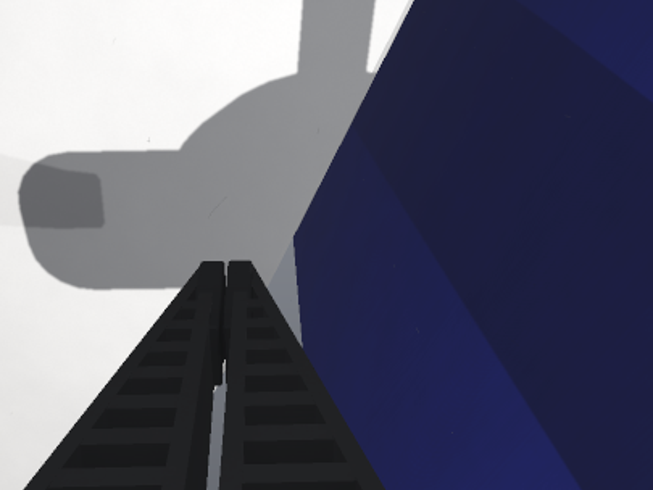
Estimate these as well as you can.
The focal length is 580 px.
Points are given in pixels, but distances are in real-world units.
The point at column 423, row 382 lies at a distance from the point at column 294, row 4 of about 0.410 m.
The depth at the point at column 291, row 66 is 0.179 m.
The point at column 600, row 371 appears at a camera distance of 0.354 m.
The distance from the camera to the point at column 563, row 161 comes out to 0.445 m.
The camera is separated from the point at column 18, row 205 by 0.194 m.
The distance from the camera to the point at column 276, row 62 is 0.178 m.
